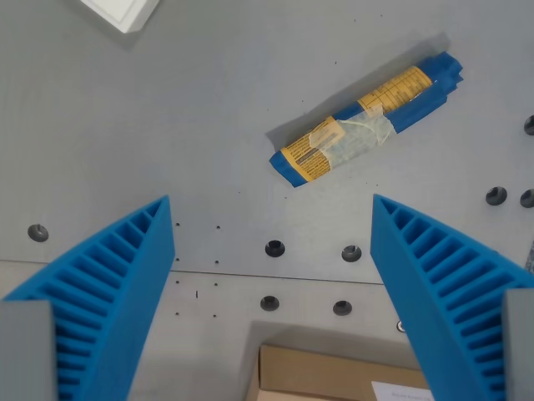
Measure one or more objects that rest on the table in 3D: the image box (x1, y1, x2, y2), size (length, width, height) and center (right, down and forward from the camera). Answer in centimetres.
- blue and yellow package: [270, 52, 462, 187], [15.2, 3.5, 3.2], [7.5, -6.3, 39.3] cm

